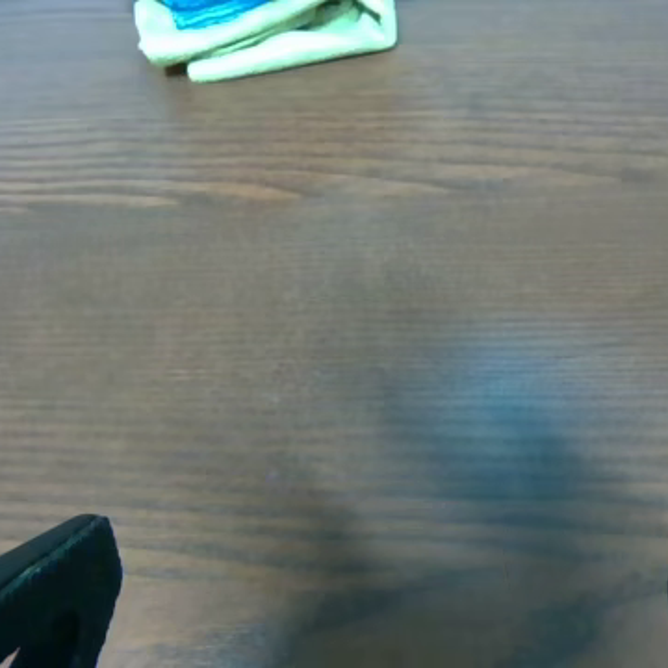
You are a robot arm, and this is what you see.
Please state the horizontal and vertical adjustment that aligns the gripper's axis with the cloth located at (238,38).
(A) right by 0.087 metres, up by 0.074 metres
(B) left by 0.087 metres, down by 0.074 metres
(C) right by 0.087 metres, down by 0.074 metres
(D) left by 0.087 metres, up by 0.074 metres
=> D
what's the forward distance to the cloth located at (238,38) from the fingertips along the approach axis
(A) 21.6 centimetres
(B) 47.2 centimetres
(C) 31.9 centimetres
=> C
